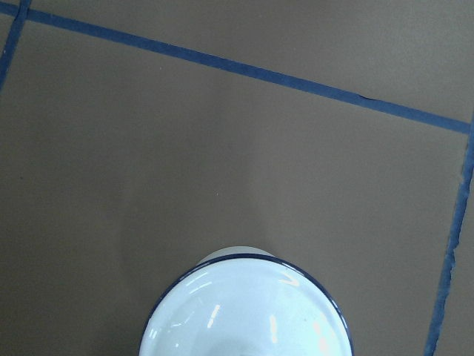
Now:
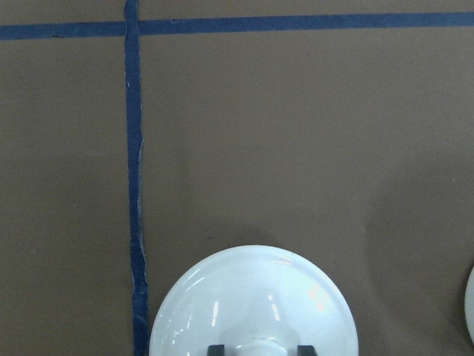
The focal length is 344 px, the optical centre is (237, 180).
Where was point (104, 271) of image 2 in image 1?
out of view
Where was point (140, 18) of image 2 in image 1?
[30, 7]
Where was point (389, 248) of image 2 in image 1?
[148, 227]
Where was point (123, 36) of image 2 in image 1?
[13, 17]
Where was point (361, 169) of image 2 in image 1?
[148, 163]
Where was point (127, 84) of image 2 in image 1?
[4, 51]
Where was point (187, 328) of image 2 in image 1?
out of view
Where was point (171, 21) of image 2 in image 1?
[51, 15]
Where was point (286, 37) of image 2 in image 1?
[128, 51]
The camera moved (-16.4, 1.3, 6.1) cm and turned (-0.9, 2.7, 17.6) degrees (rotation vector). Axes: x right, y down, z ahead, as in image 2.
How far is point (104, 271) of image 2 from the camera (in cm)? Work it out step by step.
Match in image 1: out of view, so can't triangulate
Depth by eye ≈ 20.4 cm
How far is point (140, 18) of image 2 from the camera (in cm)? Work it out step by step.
Match in image 1: (30, 7)
Lens distortion: small
Without the rotation = (30, 7) rotated by (0.9, -2.7, -17.6) degrees = (-40, 71)
Shift in x = -40 - 140 = -180 px
Pixels from centre = -40 - 237 = -277 px
Depth = (focal length * move right - pixels from centre * move ahead) / shift = (344 * (-16.4) - (-277) * 6.1) / (-180) = (-5641.6 - (-1689.7)) / (-180) = -3951.9 / (-180) = 22.0 cm
